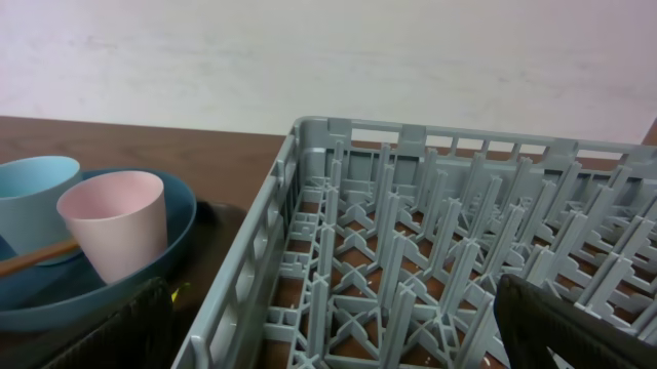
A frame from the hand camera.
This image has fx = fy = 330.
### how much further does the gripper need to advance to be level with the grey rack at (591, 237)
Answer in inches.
9.4in

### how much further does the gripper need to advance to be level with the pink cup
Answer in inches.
7.3in

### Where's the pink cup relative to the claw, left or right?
left

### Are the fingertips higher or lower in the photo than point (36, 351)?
higher

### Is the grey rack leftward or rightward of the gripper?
right

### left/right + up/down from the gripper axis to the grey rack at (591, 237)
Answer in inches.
right by 11.5in and down by 5.3in

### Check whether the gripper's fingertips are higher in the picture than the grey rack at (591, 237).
no

